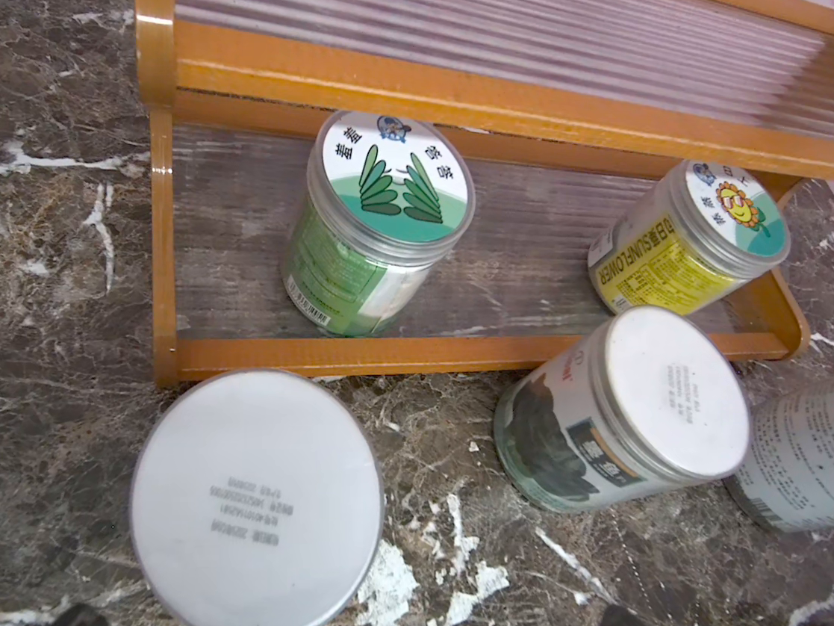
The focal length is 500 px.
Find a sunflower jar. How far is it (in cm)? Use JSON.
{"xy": [693, 240], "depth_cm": 30.8}
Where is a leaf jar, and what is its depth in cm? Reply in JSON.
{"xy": [384, 209], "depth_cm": 22.8}
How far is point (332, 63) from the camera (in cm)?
16.9
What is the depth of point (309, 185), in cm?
23.5
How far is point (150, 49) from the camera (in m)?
0.145
